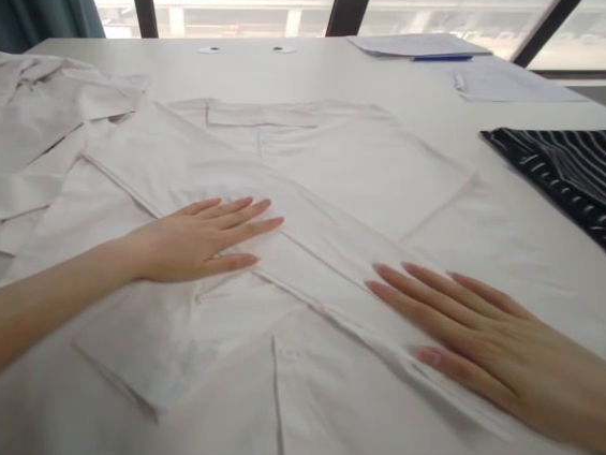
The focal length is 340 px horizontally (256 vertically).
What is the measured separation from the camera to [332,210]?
0.399 metres

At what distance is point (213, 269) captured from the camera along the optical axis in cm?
31.1

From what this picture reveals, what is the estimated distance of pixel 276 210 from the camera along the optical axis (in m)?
0.384

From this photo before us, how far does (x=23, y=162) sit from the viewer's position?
12.35 inches

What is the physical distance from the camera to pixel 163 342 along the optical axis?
0.269 m

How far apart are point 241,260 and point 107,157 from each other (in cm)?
23.7

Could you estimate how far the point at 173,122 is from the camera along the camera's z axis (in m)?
0.470

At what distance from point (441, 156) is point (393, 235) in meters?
0.202

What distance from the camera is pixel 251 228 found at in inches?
13.94

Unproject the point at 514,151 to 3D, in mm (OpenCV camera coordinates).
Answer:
(282, -146, 536)

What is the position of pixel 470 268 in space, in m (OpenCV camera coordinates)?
(0.145, 0.043, 0.382)

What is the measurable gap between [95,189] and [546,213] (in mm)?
503

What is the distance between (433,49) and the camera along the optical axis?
0.857m

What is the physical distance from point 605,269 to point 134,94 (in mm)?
658

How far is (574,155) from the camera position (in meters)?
0.527

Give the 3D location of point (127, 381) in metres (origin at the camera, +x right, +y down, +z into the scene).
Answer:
(-0.123, 0.140, 0.247)
